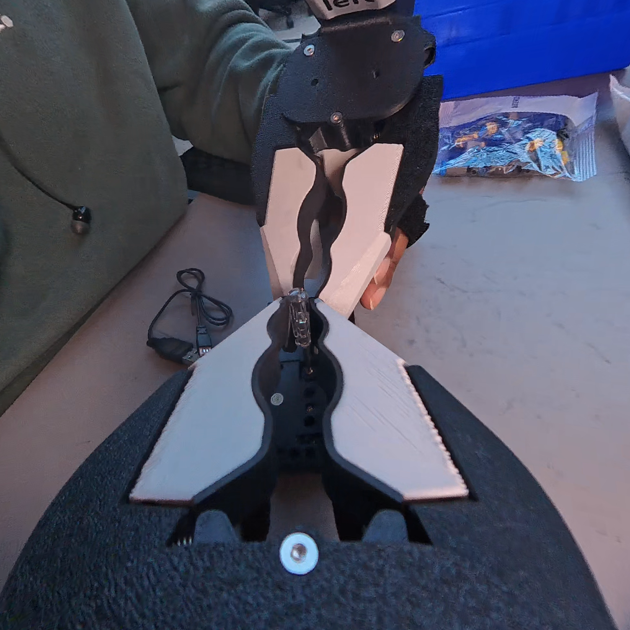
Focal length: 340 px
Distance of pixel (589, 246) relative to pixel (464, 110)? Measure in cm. Going straight from pixel (464, 110) to pixel (589, 246) covers 19.8 centimeters.
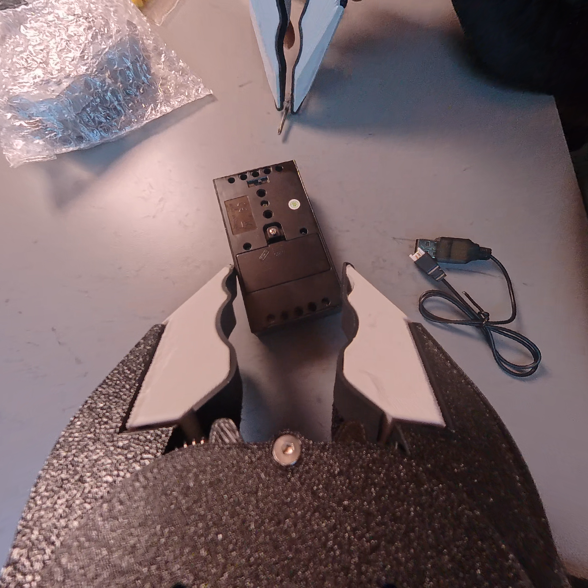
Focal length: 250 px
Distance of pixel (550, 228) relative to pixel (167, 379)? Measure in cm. Going straight from pixel (167, 379) to pixel (550, 228) covers 25.7 centimeters.
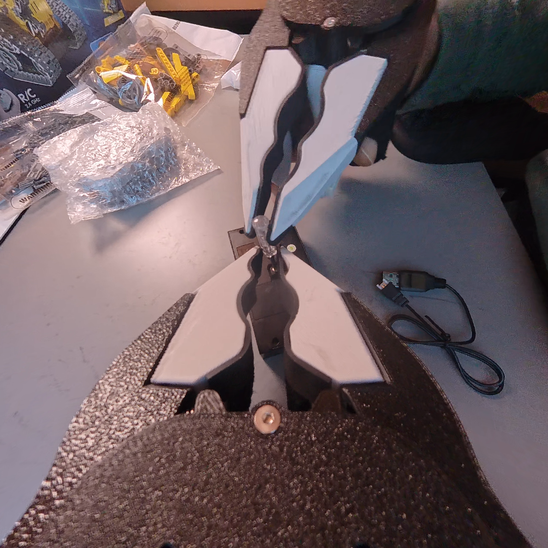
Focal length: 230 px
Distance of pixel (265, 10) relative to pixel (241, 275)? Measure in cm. Going straight from pixel (241, 275) to pixel (265, 10) covers 15.2 centimeters.
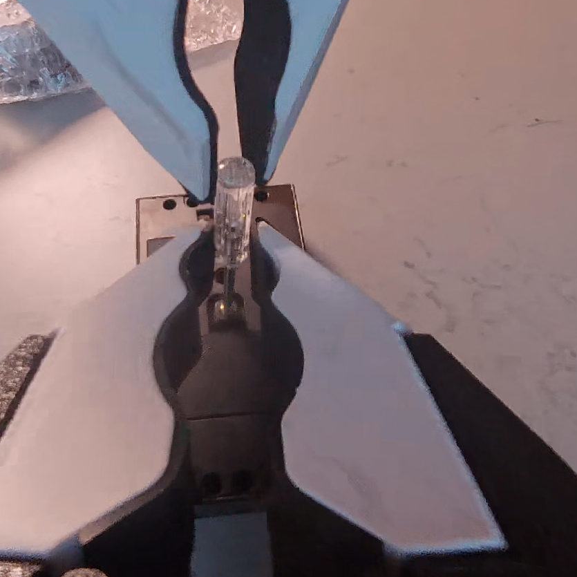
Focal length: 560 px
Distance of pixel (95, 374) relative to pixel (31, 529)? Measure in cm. Going straight from pixel (31, 529) to pixel (95, 374) covers 2.7 centimeters.
